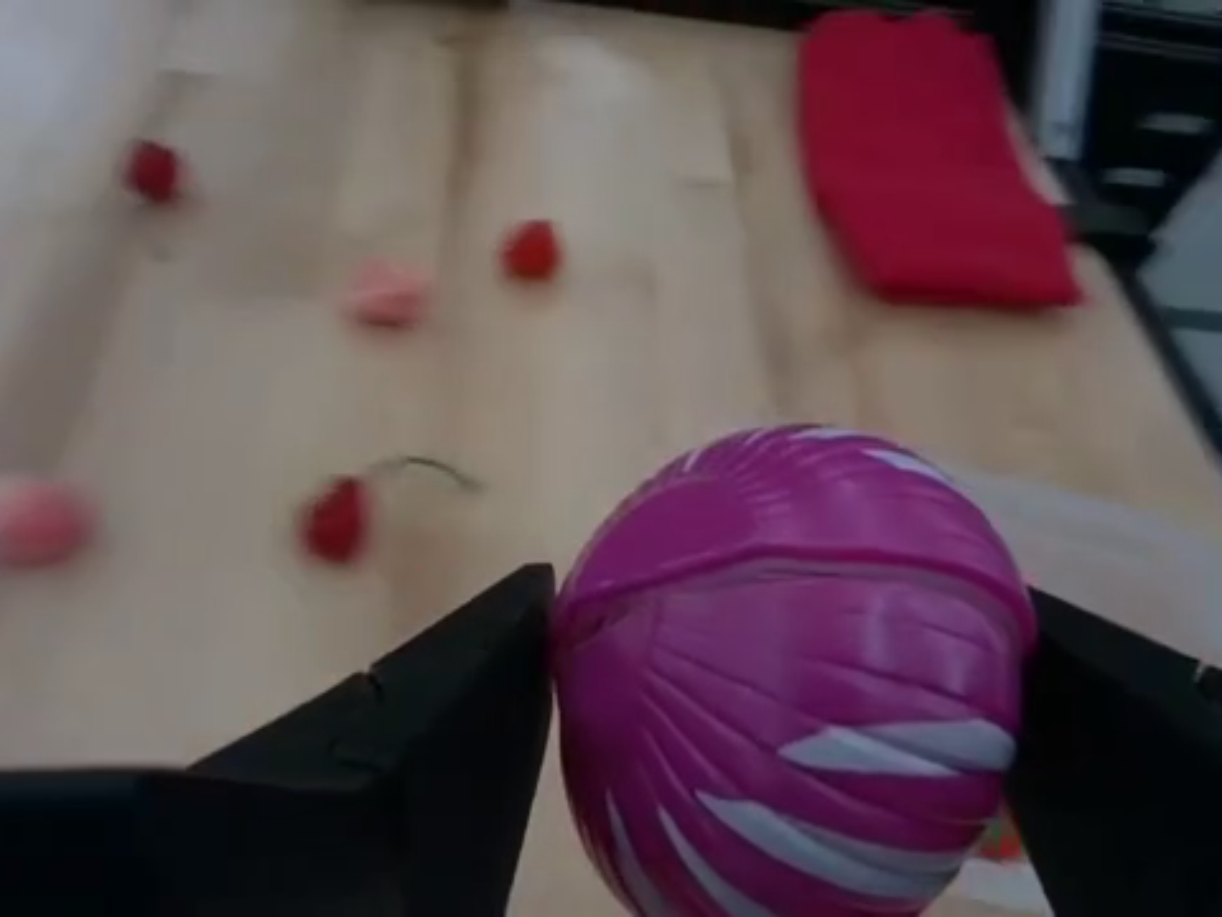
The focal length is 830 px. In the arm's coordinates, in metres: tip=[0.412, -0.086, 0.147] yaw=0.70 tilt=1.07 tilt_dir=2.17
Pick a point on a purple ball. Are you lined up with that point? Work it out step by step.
Purple ball: pixel (790, 673)
Going straight down, the gripper lands at: (756, 609)
Error right in the picture ≈ -0.004 m
Error up in the picture ≈ -0.022 m
Picture right, in the arm's axes = (cos(yaw), sin(yaw)) = (cos(0.70), sin(0.70)) = (0.765, 0.644)
Picture up, in the arm's axes = (-sin(yaw), cos(yaw)) = (-0.644, 0.765)
Move = error right × picture right + error up × picture up = -0.004 × (0.765, 0.644) + (-0.022) × (-0.644, 0.765) = (0.011, -0.019) m
Target = tip + move = (0.412, -0.086) + (0.011, -0.019) = (0.423, -0.105) m
Length of the move = √(0.011² + (-0.019)²) = 0.022 m
Lined up (within 0.02 m)? 0.022 ≥ 0.02, so no
